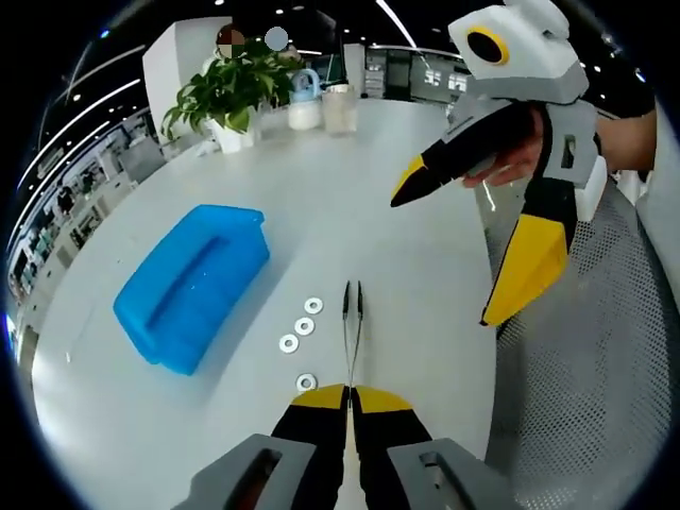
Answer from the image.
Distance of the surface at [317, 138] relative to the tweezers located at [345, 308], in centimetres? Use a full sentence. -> As the crow flies, the tweezers located at [345, 308] to the surface at [317, 138] is 50.9 centimetres.
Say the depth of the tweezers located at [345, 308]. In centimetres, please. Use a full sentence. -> Along the camera's viewing axis, the tweezers located at [345, 308] is 19.0 centimetres out.
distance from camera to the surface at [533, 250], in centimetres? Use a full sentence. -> The surface at [533, 250] has a depth from the camera of 6.6 centimetres.
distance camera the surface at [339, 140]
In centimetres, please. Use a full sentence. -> The range from the camera to the surface at [339, 140] is 48.3 centimetres.
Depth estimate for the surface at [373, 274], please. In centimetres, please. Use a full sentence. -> In this image, the depth of the surface at [373, 274] is roughly 21.7 centimetres.
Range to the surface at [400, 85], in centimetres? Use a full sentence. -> The z-distance from the camera to the surface at [400, 85] is 364.4 centimetres.
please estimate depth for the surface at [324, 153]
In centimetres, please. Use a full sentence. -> From the lens, the surface at [324, 153] is about 42.9 centimetres away.
